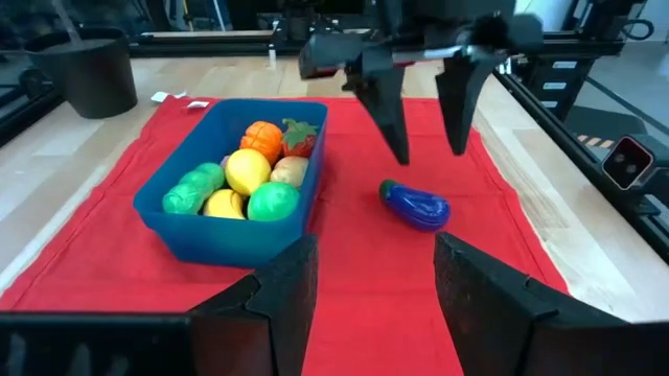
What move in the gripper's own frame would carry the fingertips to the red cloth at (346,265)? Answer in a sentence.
I can touch the red cloth at (346,265) with my fingertips by moving 0.1 inches left, 3.7 inches down and 5.6 inches forward.

